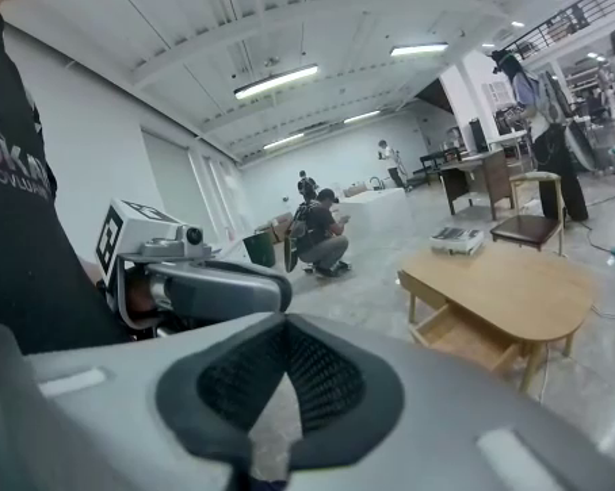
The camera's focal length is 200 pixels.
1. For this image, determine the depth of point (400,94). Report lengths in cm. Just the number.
427.5
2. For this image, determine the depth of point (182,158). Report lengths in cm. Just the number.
282.5
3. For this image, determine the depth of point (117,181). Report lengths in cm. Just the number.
122.6
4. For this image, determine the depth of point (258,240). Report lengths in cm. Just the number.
320.9
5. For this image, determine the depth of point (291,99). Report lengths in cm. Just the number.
309.1
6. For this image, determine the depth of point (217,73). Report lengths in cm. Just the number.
189.3
